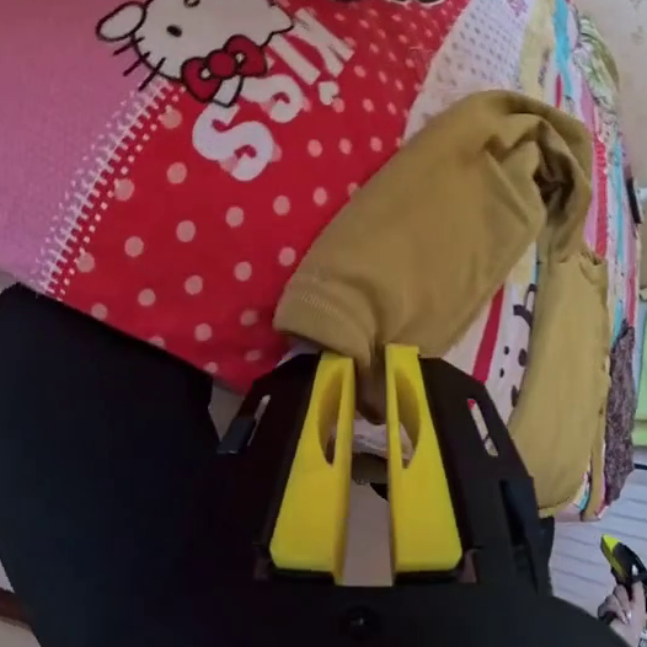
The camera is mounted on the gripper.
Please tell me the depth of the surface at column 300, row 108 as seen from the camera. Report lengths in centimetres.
14.1 cm

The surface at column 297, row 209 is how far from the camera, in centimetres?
14.6 cm

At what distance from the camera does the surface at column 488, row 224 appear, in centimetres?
21.2 cm

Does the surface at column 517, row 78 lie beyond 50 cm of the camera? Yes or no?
no

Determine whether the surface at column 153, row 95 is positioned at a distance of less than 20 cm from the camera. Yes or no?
yes

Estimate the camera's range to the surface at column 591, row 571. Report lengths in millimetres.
1505 mm

